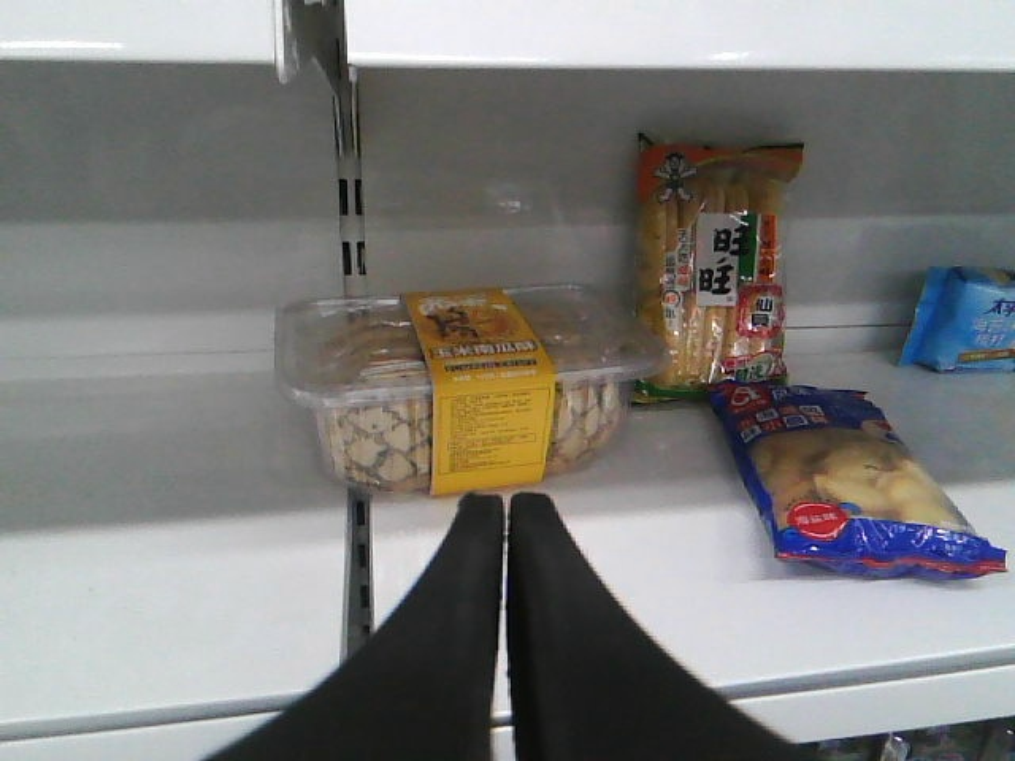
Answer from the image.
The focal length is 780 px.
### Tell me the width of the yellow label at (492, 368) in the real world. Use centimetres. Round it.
7 cm

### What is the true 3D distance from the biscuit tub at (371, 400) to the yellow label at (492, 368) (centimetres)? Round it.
7 cm

